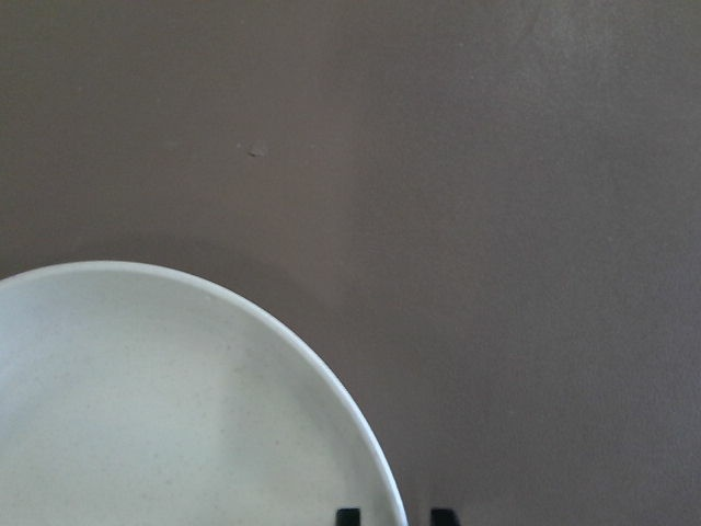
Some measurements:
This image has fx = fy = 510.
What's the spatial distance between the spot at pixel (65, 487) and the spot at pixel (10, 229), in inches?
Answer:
3.9
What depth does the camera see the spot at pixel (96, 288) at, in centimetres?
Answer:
17.0
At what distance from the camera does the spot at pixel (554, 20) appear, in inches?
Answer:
7.0
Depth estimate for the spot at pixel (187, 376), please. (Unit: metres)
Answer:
0.175
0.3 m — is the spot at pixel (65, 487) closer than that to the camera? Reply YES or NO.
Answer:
YES
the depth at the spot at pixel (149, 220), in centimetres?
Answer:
19.0
